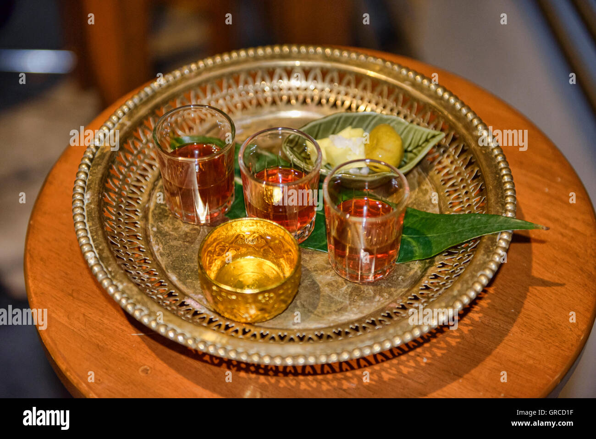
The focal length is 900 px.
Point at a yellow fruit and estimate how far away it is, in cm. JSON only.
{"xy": [384, 145], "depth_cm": 55.8}
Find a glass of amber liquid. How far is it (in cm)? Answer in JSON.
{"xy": [365, 218], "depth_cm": 47.9}
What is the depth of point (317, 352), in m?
0.46
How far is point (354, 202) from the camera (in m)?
0.53
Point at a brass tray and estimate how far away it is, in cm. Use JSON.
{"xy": [322, 296], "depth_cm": 50.7}
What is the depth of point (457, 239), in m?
0.51
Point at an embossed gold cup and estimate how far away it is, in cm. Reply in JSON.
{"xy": [250, 269], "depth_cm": 51.0}
